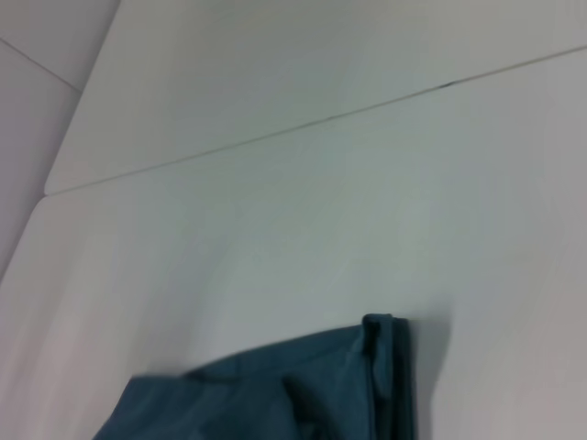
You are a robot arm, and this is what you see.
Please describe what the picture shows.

The picture shows a folded or crumpled piece of dark teal-blue fabric at the bottom edge, lying on a smooth, pale surface crossed by a thin seam.

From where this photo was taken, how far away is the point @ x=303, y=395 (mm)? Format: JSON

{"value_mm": 379}

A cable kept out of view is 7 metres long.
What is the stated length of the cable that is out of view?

7 metres

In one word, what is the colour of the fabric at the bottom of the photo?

Blue

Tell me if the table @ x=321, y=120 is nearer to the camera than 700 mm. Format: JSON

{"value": true}

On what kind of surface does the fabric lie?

A smooth, pale surface with a seam

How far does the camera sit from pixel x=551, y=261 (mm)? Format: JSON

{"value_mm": 316}

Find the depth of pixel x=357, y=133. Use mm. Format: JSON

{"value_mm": 471}

